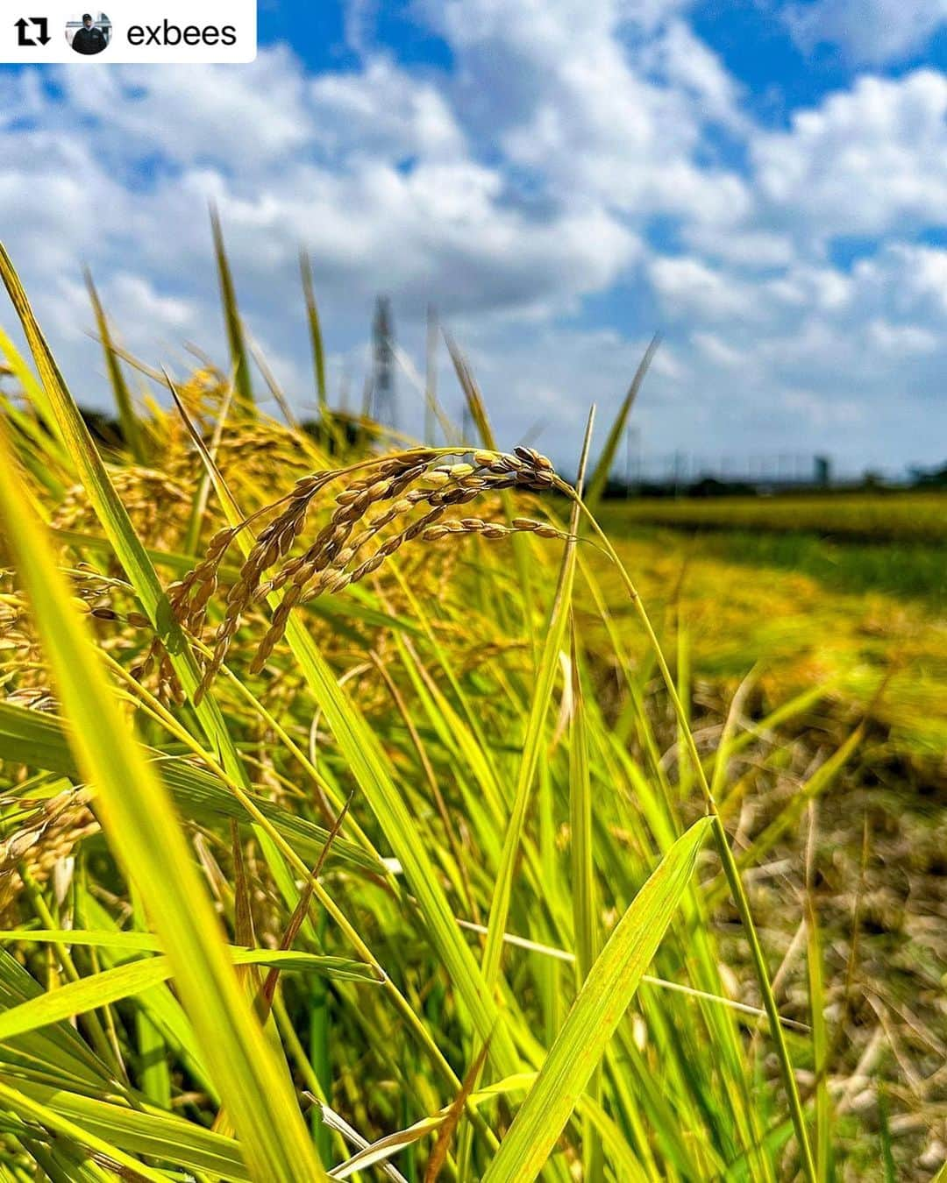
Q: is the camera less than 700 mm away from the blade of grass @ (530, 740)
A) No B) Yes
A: B)
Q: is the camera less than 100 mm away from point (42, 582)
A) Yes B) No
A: B)
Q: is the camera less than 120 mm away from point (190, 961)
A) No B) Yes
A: A)
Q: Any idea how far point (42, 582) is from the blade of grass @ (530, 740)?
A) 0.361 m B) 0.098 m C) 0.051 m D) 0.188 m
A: D)
